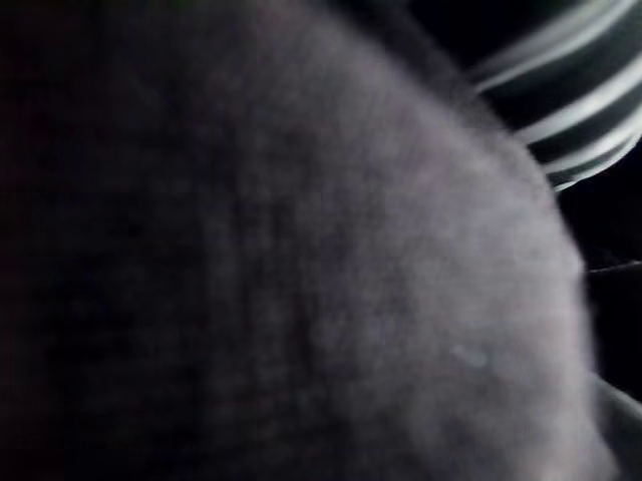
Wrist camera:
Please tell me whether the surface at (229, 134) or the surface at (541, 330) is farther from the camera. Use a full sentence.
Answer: Ranking the surface at (229, 134) and the surface at (541, 330) by depth, the farther comes out as the surface at (541, 330).
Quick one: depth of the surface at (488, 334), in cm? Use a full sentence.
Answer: Looking through the camera, the surface at (488, 334) is about 6.2 centimeters away.
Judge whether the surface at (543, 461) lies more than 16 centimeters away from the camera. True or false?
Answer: False.
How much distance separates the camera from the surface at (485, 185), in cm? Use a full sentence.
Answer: Looking through the camera, the surface at (485, 185) is about 6.8 centimeters away.
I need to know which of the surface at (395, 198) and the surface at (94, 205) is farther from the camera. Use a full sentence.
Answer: Measured from the camera, the farther of the surface at (395, 198) and the surface at (94, 205) is the surface at (395, 198).
